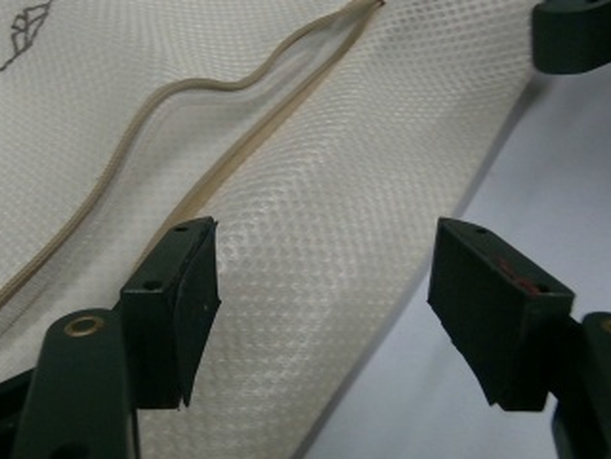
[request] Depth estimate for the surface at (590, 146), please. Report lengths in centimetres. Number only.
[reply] 19.0
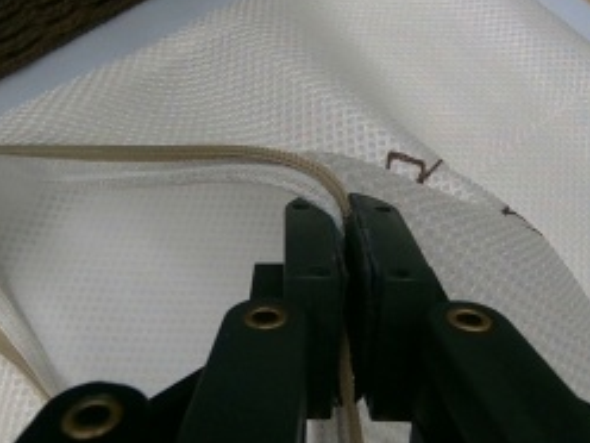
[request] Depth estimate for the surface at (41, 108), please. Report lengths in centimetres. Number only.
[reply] 23.3
